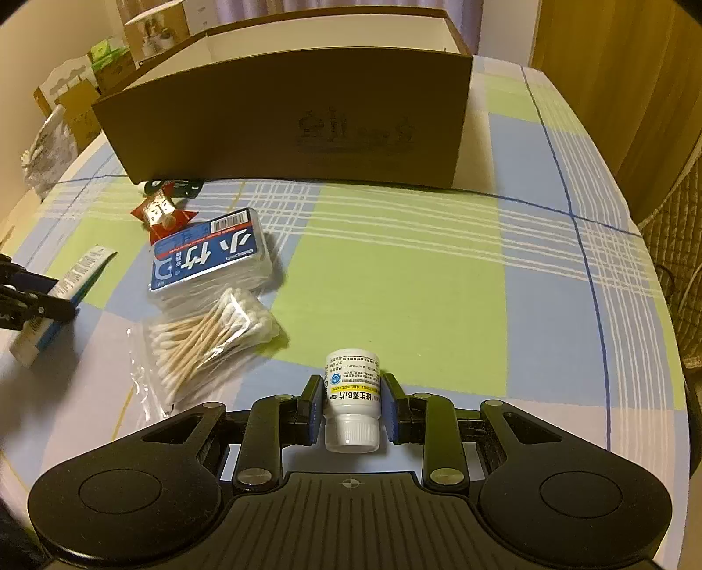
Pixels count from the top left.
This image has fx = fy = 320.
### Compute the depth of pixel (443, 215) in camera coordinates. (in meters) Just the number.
0.24

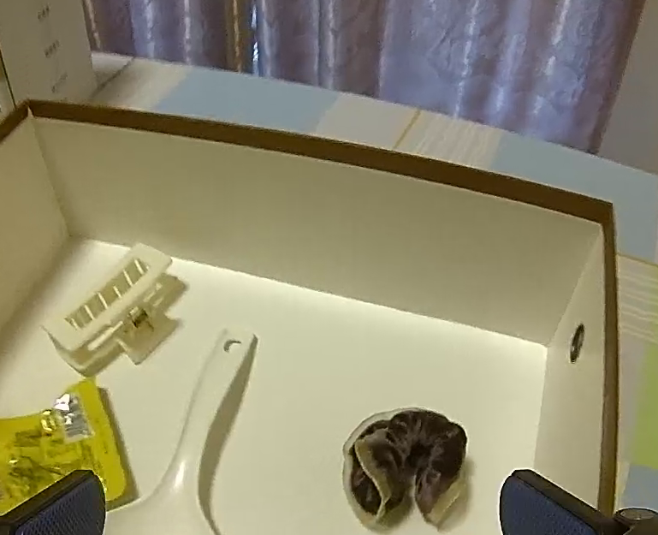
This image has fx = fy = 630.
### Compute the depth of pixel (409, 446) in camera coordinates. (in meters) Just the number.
0.30

